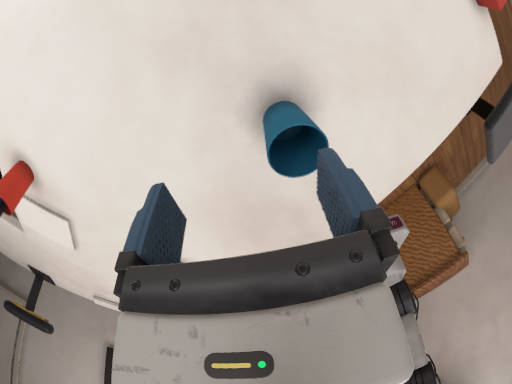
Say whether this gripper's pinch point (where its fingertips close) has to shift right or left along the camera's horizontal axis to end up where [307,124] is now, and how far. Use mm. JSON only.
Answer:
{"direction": "right", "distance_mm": 59}

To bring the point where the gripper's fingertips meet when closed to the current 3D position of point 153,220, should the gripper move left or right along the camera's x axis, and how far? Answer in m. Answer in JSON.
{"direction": "left", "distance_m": 0.047}

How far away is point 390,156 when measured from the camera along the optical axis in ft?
1.124

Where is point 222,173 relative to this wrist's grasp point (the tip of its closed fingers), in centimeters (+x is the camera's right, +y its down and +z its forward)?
(-4.8, -2.9, 21.2)

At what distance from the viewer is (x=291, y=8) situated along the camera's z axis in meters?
0.177

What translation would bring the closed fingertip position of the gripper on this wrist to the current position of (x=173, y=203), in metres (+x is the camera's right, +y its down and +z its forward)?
(-0.047, 0.010, -0.001)

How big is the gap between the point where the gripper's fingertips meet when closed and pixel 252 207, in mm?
277

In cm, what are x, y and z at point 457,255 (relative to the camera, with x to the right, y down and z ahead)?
(145.1, 45.7, 93.8)

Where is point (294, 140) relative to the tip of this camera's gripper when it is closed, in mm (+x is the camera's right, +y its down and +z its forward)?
(63, -72, 158)

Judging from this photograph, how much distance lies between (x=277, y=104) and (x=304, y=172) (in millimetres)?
97

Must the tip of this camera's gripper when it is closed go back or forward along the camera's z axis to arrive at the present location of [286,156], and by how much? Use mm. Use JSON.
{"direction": "forward", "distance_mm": 138}

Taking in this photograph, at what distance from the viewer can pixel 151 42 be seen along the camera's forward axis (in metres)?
0.189

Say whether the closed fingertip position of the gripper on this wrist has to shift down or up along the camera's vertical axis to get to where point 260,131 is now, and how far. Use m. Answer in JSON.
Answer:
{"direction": "up", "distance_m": 0.086}

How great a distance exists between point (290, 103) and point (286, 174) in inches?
3.84

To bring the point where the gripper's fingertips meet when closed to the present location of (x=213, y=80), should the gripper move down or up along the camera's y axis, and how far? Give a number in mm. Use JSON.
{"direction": "up", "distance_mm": 141}

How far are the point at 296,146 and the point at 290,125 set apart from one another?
0.086 metres

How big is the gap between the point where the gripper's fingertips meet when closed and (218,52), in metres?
0.191

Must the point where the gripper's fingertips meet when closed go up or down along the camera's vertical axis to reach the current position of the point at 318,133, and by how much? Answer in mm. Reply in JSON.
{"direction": "up", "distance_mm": 67}

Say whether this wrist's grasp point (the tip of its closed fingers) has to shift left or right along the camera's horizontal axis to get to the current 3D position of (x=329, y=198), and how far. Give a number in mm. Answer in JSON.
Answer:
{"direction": "right", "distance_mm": 48}

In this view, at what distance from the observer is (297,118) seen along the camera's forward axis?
0.207m
